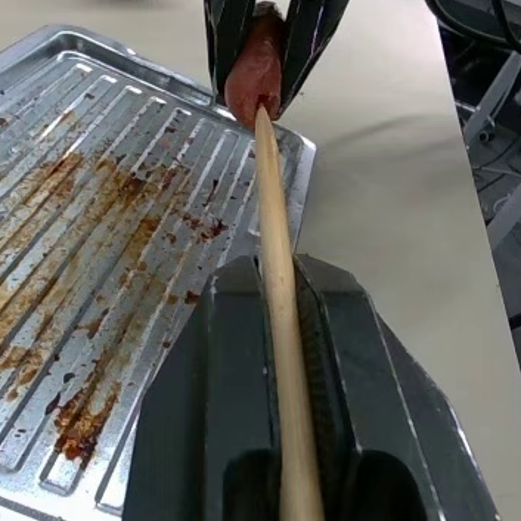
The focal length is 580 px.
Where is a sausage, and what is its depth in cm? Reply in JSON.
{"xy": [257, 64], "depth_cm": 16.1}
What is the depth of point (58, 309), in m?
0.169
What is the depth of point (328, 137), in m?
0.322
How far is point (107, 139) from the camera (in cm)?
24.2
